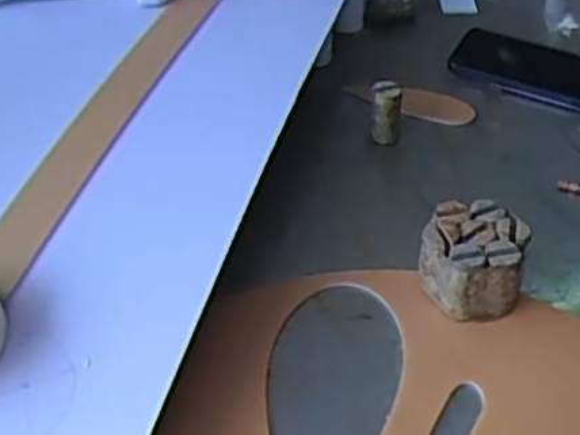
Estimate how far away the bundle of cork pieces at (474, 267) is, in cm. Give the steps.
Edge pixels: (478, 199), (478, 321)
Physical size ≈ 8.6 cm
Apparent size = 321 − 199 = 122 px
Focal length ≈ 820 px
Distance = focal length × physical size / apparent size = 820 × 8.6 / 122 = 57.8 cm
